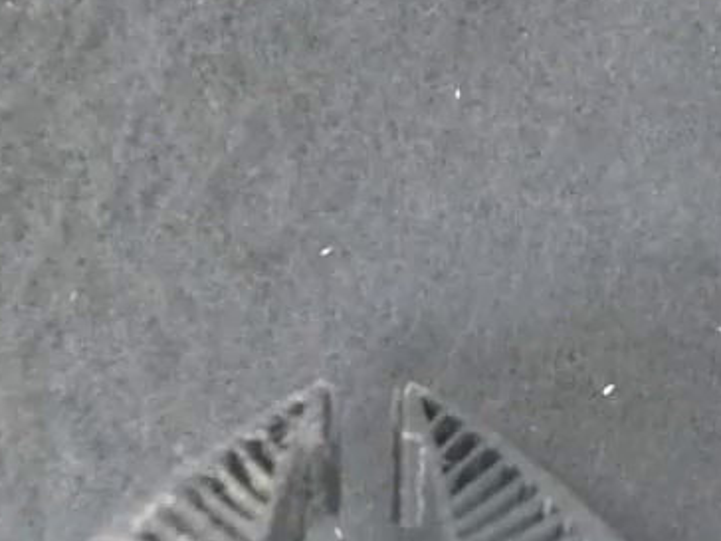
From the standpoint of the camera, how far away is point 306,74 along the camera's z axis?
151mm

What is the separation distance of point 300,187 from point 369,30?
0.093 feet

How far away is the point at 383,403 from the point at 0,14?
0.305 feet

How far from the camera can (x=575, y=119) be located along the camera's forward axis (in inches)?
5.73

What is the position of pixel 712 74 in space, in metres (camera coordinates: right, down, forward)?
(0.056, -0.031, 0.143)

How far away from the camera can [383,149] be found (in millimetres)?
149

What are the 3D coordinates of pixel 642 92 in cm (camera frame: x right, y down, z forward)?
(4.6, -2.9, 14.4)

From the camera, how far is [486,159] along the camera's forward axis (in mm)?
147

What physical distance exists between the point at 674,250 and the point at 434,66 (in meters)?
0.049

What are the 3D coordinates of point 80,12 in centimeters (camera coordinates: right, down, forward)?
(-4.7, -4.4, 15.7)

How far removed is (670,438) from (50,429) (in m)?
0.103

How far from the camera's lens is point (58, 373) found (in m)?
0.154

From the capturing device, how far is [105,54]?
15.6 centimetres

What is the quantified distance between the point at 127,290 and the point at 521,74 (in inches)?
2.94

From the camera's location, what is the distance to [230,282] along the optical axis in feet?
0.497

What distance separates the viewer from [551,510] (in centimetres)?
9.9

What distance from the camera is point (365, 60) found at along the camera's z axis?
0.150 metres

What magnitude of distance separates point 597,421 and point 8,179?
0.106m
